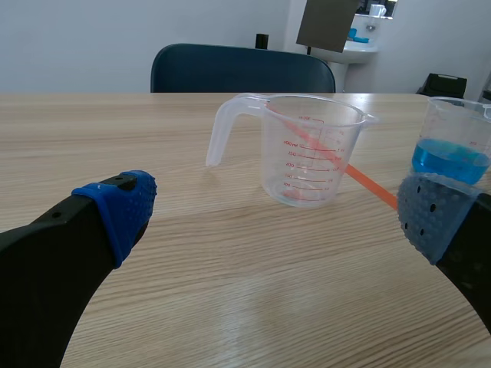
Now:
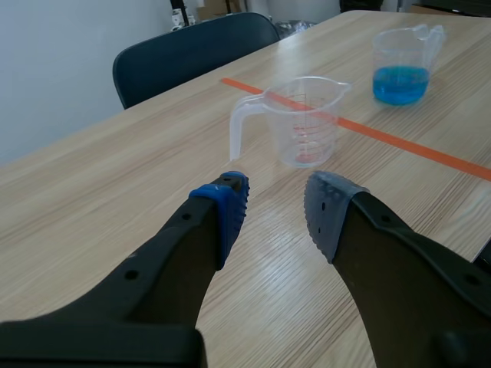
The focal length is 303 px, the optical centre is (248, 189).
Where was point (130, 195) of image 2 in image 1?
[79, 157]
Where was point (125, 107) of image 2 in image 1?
[151, 91]
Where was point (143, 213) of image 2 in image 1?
[75, 179]
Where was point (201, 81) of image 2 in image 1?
[236, 96]
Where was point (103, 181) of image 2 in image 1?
[68, 136]
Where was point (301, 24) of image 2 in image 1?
hidden
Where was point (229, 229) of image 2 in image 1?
on the gripper
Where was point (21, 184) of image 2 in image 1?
out of view
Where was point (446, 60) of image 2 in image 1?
out of view
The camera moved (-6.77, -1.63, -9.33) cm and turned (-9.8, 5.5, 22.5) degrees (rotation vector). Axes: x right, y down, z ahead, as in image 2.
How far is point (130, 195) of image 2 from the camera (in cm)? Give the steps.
Same point in image 1: (79, 157)
Lens distortion: small
Corrected for the turn = (79, 157) rotated by (9.8, -5.5, -22.5) degrees = (27, 180)
Disparity in x = 27 - 130 = -103 px
Pixels from centre = 27 - 248 = -221 px
Depth = (focal length × move right - pixels from centre × move ahead) / disparity = (303 × (-6.77) - (-221) × (-9.33)) / (-103) = (-2051.31 - 2061.93) / (-103) = -4113.24 / (-103) = 39.9 cm
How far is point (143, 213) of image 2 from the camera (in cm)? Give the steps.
Same point in image 1: (75, 179)
Lens distortion: small
Corrected for the turn = (75, 179) rotated by (9.8, -5.5, -22.5) degrees = (34, 203)
Disparity in x = 34 - 143 = -109 px
Pixels from centre = 34 - 248 = -214 px
Depth = (focal length × move right - pixels from centre × move ahead) / disparity = (303 × (-6.77) - (-214) × (-9.33)) / (-109) = (-2051.31 - 1996.62) / (-109) = -4047.93 / (-109) = 37.1 cm
